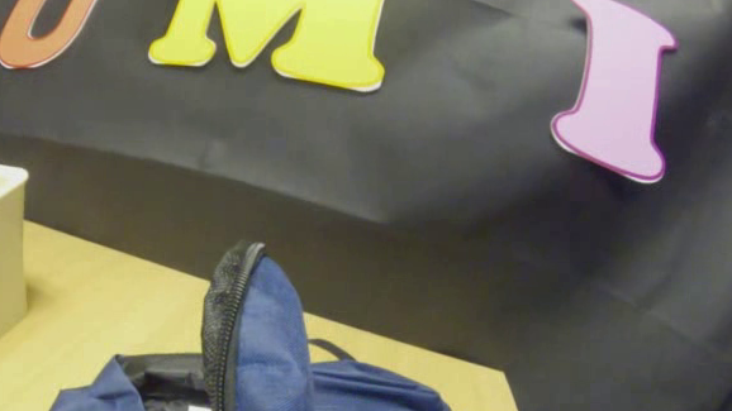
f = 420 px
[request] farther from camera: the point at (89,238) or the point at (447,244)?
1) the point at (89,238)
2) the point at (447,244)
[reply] 1
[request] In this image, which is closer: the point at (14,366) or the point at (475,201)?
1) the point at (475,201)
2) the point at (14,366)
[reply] 2
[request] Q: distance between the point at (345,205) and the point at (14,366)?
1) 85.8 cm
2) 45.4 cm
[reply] 2
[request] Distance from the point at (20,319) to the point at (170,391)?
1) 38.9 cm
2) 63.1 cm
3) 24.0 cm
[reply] 3
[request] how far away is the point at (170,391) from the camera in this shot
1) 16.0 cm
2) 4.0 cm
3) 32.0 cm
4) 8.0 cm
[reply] 3
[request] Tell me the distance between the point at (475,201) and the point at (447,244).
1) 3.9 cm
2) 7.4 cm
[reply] 2
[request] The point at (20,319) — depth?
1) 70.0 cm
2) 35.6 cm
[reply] 2
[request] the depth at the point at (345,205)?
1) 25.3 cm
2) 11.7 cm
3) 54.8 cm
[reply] 3
